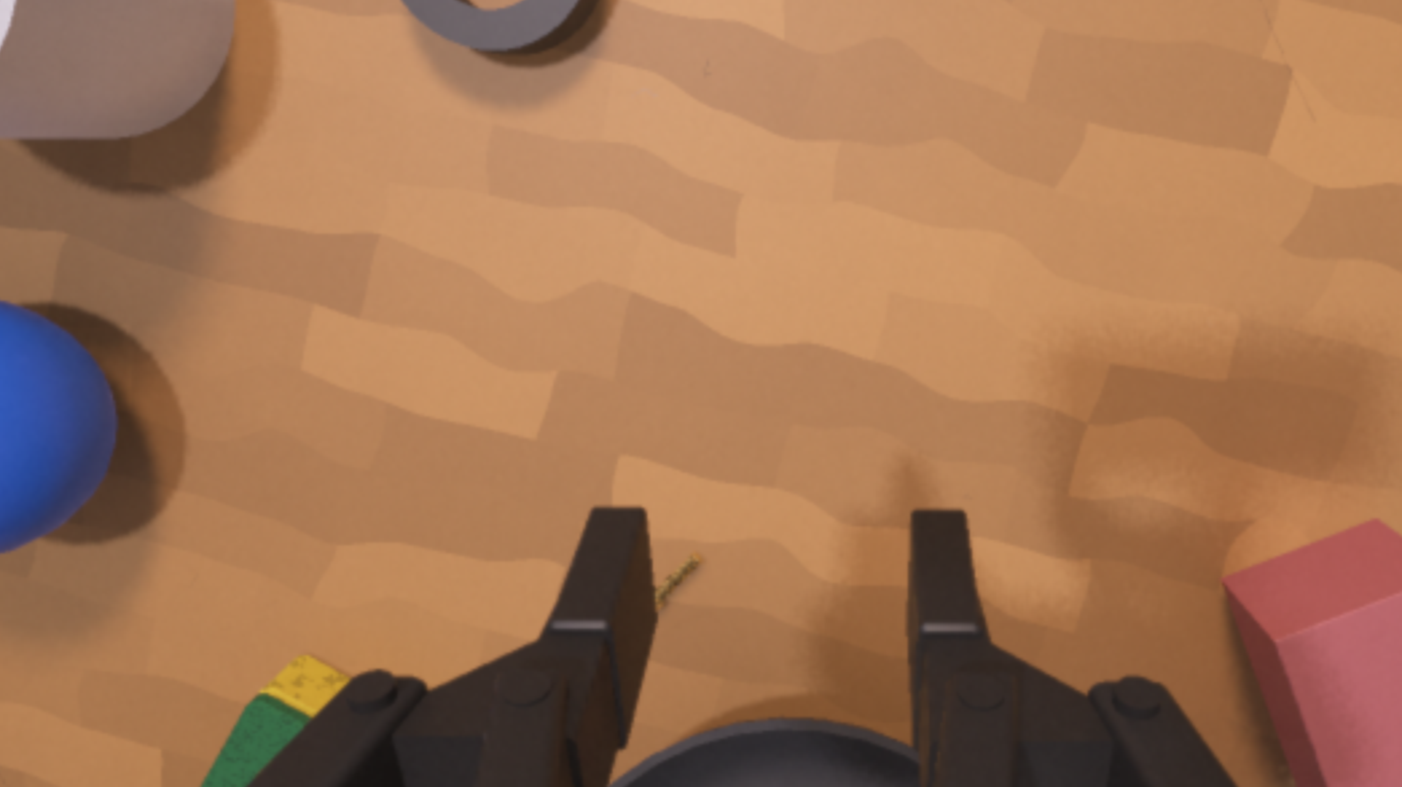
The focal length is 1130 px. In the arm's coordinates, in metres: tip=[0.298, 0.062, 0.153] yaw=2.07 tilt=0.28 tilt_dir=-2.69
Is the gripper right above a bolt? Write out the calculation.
Bolt: at (675, 578)
Going straight down, the gripper lands at: (815, 335)
Error right in the picture ≈ -0.040 m
Error up in the picture ≈ -0.069 m
Picture right, in the arm's axes = (cos(yaw), sin(yaw)) = (cos(2.07), sin(2.07)) = (-0.479, 0.878)
Picture up, in the arm's axes = (-sin(yaw), cos(yaw)) = (-0.878, -0.479)
Move = error right · picture right + error up · picture up = -0.040 · (-0.479, 0.878) + (-0.069) · (-0.878, -0.479) = (0.080, -0.002) m
Target = tip + move = (0.298, 0.062) + (0.080, -0.002) = (0.378, 0.060) m
Length of the move = √(0.080² + (-0.002)²) = 0.080 m
Lined up (within 0.02 m)? 0.080 ≥ 0.02, so no
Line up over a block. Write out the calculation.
Block: at (1379, 699)
Going straight down, the gripper lands at: (815, 335)
Error right in the picture ≈ 0.148 m
Error up in the picture ≈ -0.086 m
Picture right, in the arm's axes = (cos(yaw), sin(yaw)) = (cos(2.07), sin(2.07)) = (-0.479, 0.878)
Picture up, in the arm's axes = (-sin(yaw), cos(yaw)) = (-0.878, -0.479)
Move = error right · picture right + error up · picture up = 0.148 · (-0.479, 0.878) + (-0.086) · (-0.878, -0.479) = (0.005, 0.171) m
Target = tip + move = (0.298, 0.062) + (0.005, 0.171) = (0.303, 0.233) m
Length of the move = √(0.005² + 0.171²) = 0.171 m
Lined up to begin with (within 0.02 m)? 0.171 ≥ 0.02, so no
